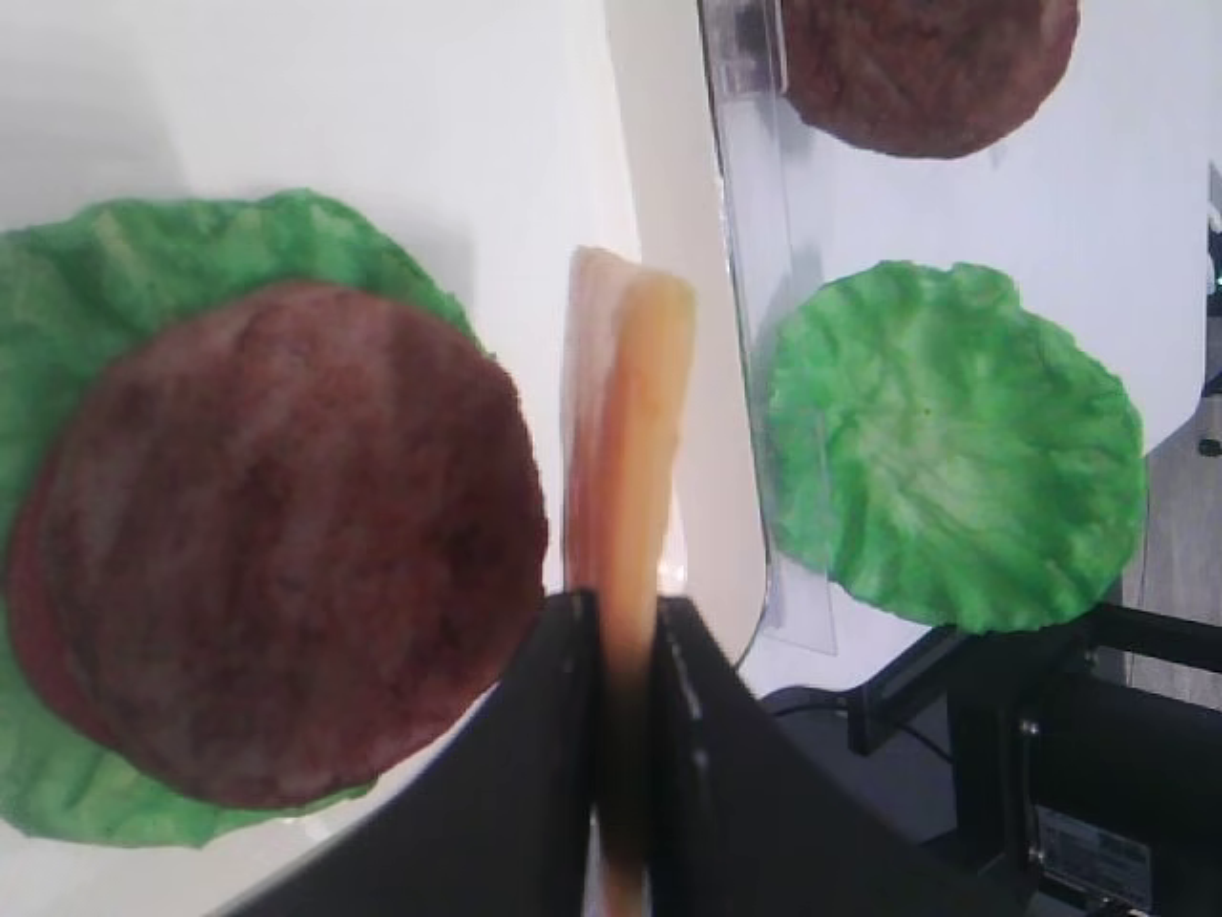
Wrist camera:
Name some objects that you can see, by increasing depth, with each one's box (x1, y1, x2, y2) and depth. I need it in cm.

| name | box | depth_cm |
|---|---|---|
| green lettuce leaf | [0, 191, 474, 846] | 15.2 |
| brown burger patty | [40, 283, 546, 808] | 15.6 |
| white tray | [0, 0, 764, 917] | 22.3 |
| brown burger patty | [783, 0, 1079, 159] | 24.4 |
| green lettuce leaf | [766, 262, 1146, 632] | 28.3 |
| white tray | [712, 0, 1222, 693] | 45.8 |

